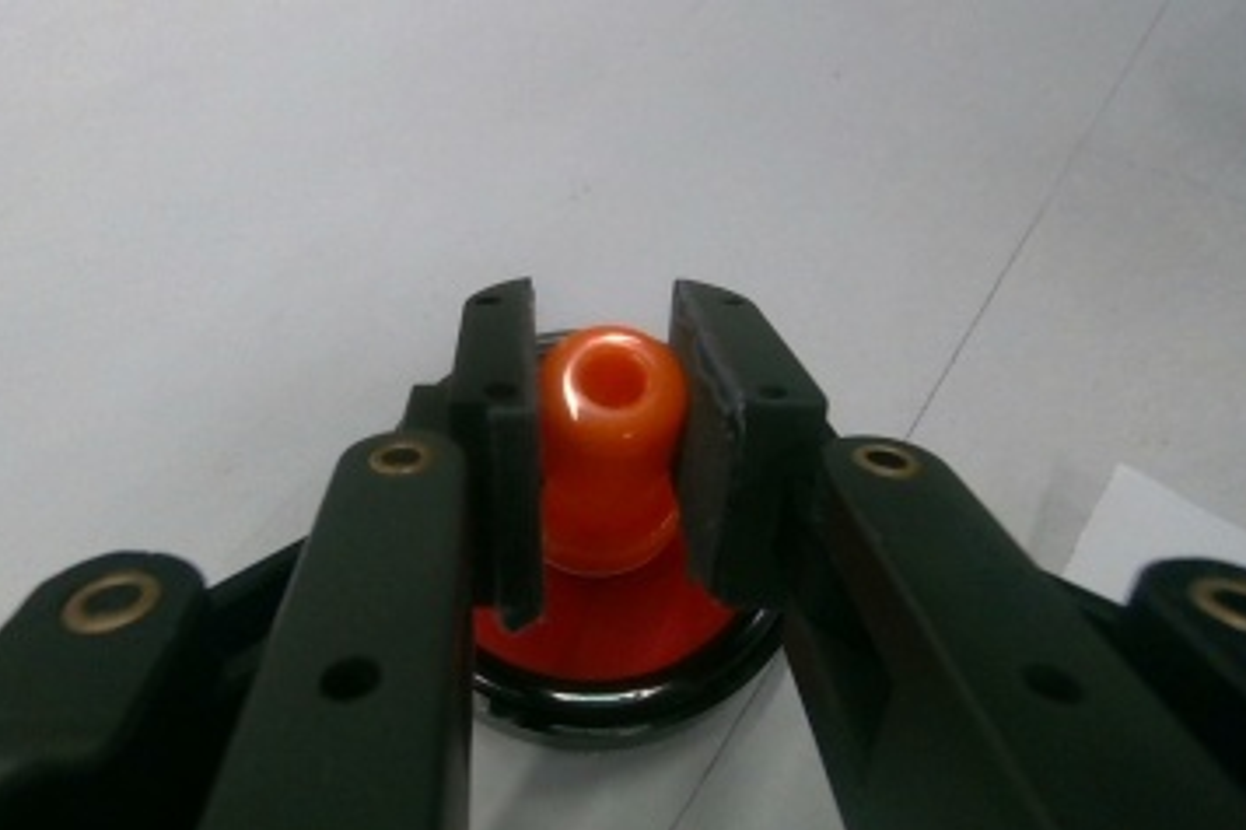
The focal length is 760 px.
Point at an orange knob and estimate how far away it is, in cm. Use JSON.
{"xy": [614, 397], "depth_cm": 10.1}
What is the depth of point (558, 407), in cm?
9.7
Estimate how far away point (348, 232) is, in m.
0.170
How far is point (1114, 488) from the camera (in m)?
0.121
